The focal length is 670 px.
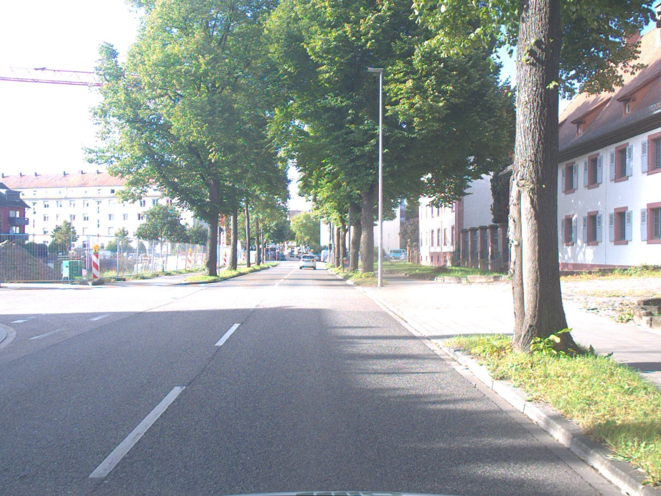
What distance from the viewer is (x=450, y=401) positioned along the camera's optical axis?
6.71m

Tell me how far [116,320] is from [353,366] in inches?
303

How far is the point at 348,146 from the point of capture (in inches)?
1270

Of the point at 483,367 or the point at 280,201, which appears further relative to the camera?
the point at 280,201

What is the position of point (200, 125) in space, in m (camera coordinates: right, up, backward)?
(-5.83, 5.26, -29.78)

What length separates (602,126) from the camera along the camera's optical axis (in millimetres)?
35678

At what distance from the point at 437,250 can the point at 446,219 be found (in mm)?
5829

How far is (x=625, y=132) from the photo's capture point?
105 ft

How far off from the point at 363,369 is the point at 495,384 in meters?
1.69

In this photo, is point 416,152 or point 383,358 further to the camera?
point 416,152

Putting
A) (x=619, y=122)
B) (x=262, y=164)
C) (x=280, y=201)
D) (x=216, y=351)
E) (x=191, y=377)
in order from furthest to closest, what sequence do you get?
(x=280, y=201) → (x=262, y=164) → (x=619, y=122) → (x=216, y=351) → (x=191, y=377)

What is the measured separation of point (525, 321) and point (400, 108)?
2031cm

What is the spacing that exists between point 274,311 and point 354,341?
4787mm

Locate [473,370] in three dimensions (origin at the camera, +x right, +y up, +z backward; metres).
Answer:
(1.73, -1.41, -8.11)

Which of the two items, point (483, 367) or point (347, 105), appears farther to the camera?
point (347, 105)

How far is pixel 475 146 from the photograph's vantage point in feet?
106

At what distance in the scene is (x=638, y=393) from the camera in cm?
638

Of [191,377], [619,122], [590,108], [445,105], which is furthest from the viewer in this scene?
[590,108]

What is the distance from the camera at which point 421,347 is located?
10.2 meters

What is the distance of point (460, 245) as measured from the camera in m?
68.3

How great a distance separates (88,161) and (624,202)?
28.3 m

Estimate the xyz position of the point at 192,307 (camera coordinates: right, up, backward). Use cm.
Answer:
(-352, -145, -1698)

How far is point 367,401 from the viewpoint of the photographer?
662cm
